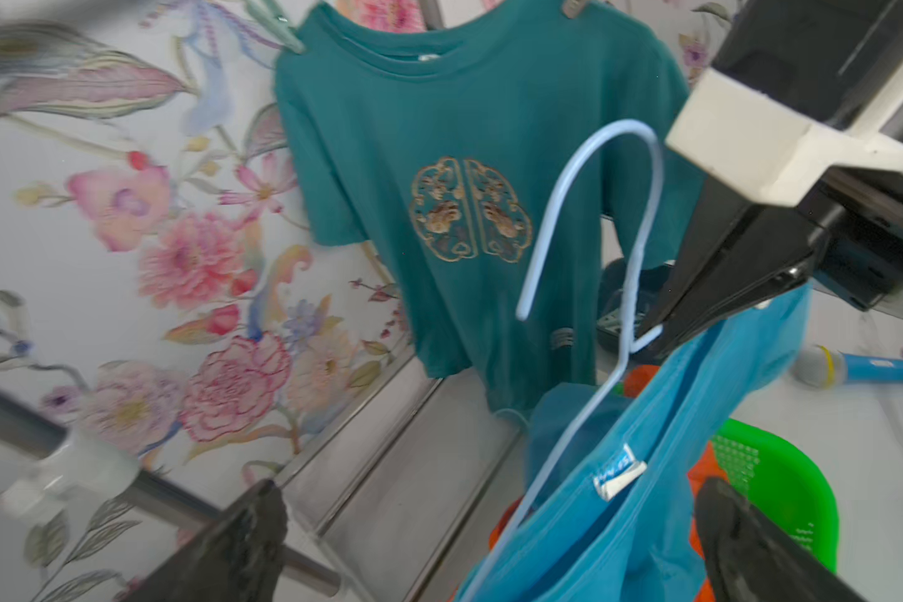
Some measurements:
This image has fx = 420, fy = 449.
the white clothespin located at [87, 464] depth along approach from the fingertips ... 0.118 m
the white clothespin located at [87, 464] L-R distance from jaws ... 0.250 m left
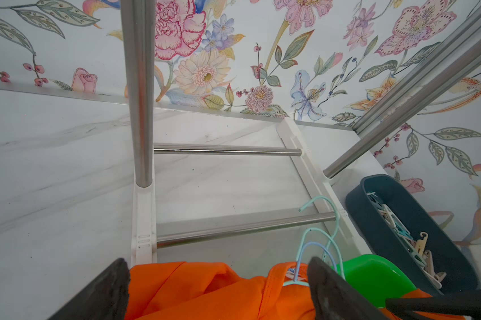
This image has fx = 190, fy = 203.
the orange garment located at [186, 297] depth along approach from the fingertips ... 0.036 m
the orange garment located at [186, 297] L-R distance from jaws ... 0.029 m left
